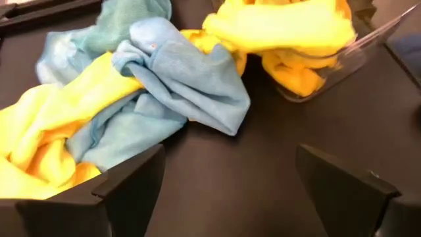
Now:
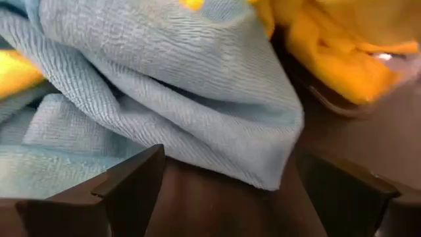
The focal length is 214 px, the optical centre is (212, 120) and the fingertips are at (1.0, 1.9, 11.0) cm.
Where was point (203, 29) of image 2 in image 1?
[206, 66]
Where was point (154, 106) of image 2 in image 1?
[185, 96]
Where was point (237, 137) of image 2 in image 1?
[219, 110]
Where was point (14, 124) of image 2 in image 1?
[129, 105]
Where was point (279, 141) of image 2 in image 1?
[237, 113]
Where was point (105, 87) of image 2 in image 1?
[165, 89]
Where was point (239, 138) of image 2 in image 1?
[220, 110]
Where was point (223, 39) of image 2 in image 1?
[213, 70]
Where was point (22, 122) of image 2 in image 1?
[131, 105]
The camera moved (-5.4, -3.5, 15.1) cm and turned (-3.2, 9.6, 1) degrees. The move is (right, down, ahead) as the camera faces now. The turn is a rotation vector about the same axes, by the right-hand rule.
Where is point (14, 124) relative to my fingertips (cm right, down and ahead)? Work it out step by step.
In image 1: (129, 105)
Lens distortion: small
With the camera's turn undone = (129, 105) rotated by (3.2, -9.6, -1) degrees = (83, 93)
Disparity in x = 83 - 14 = 69 px
Pixels from centre = 83 - 212 = -129 px
Depth = (focal length * move right - pixels from centre * move ahead) / disparity = (214 * (-5.4) - (-129) * 15.1) / 69 = (-1155.6 - (-1947.9)) / 69 = 792.3 / 69 = 11.5 cm
Right of the camera ~ -10.8 cm
Down from the camera ~ 0.2 cm
Offset = (right, down, depth) - fingertips = (-10.8, 0.2, 11.5) - (1.0, 1.9, 11.0) = (-11.8, -1.7, 0.5) cm
Between the fingers? no
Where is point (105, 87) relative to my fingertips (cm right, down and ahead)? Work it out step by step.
In image 1: (165, 89)
Lens distortion: small, but there's too little parallax to triangulate reliably
Depth by eye ~ 10.8 cm
Right of the camera = (x - centre x) * depth / focal length = (105 - 212) * 10.8 / 214 = -5.4 cm
Down from the camera = (y - centre y) * depth / focal length = (87 - 120) * 10.8 / 214 = -1.7 cm
Offset = (right, down, depth) - fingertips = (-5.4, -1.7, 10.8) - (1.0, 1.9, 11.0) = (-6.4, -3.6, -0.2) cm
Between the fingers? no
